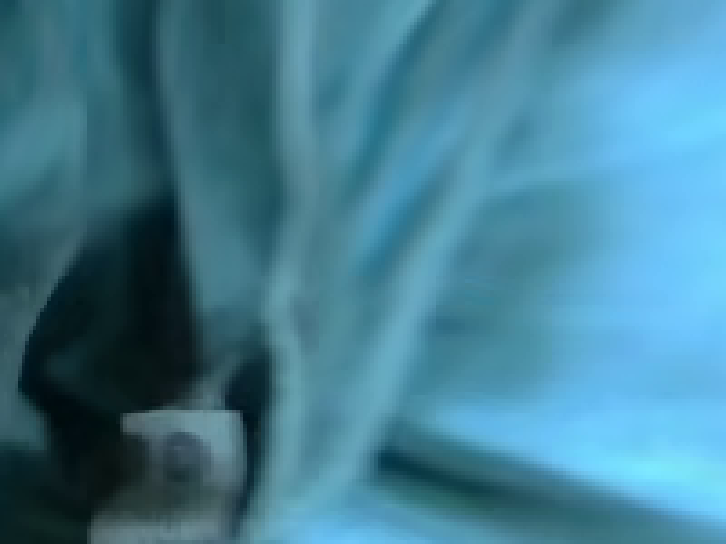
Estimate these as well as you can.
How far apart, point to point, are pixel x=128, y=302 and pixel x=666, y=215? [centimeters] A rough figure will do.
about 8 centimeters
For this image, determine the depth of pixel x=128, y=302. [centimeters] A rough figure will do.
about 18 centimeters
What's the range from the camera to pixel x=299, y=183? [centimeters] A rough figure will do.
about 17 centimeters
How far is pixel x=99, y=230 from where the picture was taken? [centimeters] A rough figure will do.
about 18 centimeters
